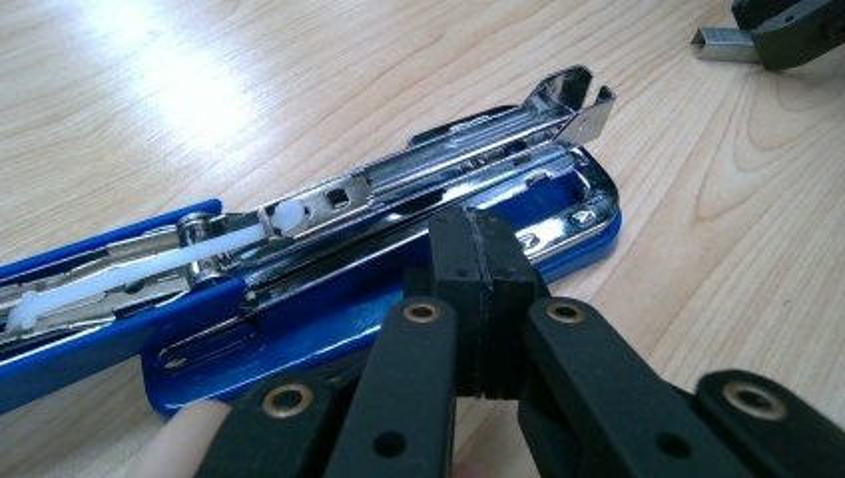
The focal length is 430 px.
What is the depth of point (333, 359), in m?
0.102
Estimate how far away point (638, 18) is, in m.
0.203
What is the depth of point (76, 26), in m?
0.197
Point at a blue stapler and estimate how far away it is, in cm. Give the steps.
Pixel: (254, 293)
Edge pixels: (287, 196), (342, 352)
Apparent span = sqrt((342 - 287)**2 + (352 - 196)**2) = 165 px
Physical span ~ 3.9 cm
Depth = focal length * physical span / apparent span = 430 * 3.9 / 165 = 10.2 cm
